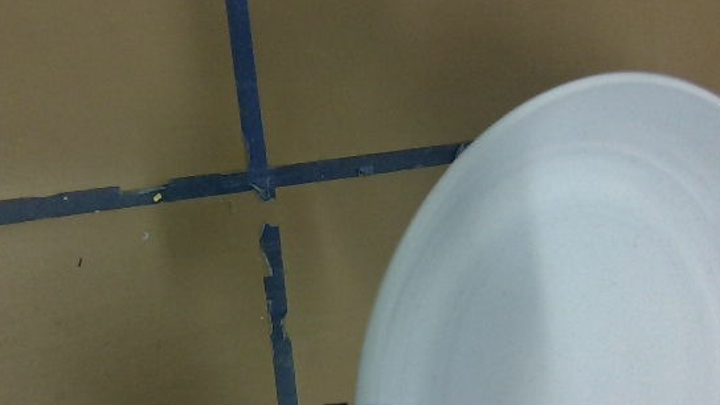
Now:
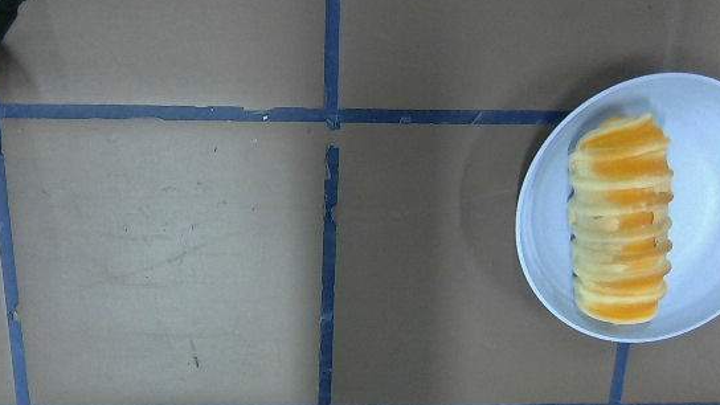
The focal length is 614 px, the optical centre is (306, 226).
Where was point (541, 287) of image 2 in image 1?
hidden
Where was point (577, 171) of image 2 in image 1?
hidden
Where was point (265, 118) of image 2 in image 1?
[157, 198]
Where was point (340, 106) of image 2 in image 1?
[271, 164]
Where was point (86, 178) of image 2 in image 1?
out of view
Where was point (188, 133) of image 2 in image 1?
[27, 242]
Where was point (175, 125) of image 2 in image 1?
[1, 232]
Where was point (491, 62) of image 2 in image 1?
[464, 76]
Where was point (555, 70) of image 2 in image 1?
[541, 79]
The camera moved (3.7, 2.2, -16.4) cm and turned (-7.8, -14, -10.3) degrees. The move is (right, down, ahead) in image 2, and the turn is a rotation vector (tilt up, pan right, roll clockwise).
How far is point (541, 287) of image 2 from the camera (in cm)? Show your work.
In image 1: hidden, so can't triangulate
Estimated depth ~ 45.5 cm
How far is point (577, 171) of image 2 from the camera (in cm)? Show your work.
In image 1: hidden, so can't triangulate
Estimated depth ~ 43.1 cm
